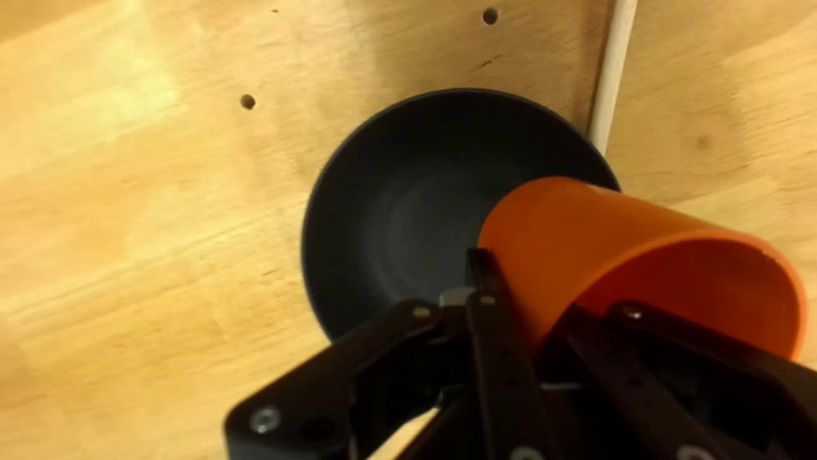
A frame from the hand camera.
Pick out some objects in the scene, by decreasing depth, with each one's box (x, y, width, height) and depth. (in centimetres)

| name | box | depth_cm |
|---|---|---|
| black bowl | [302, 89, 317, 250] | 29.3 |
| wooden stick | [588, 0, 50, 156] | 27.1 |

